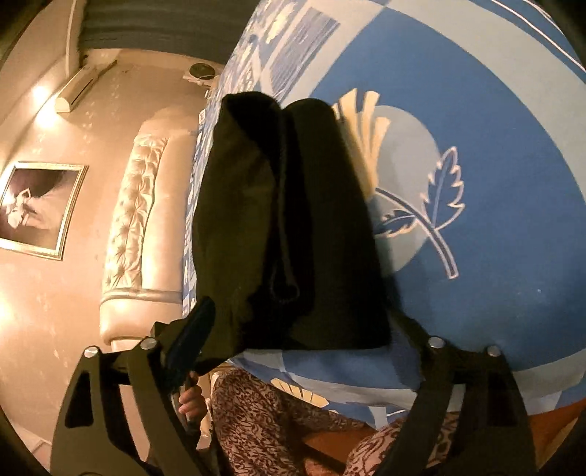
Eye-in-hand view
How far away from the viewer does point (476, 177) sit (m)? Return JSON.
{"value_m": 0.071}
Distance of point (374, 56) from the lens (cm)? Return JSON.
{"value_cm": 12.1}
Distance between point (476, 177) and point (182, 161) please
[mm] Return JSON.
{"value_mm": 1712}
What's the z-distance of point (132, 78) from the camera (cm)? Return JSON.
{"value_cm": 176.3}
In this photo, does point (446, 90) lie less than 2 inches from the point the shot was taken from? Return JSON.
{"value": false}
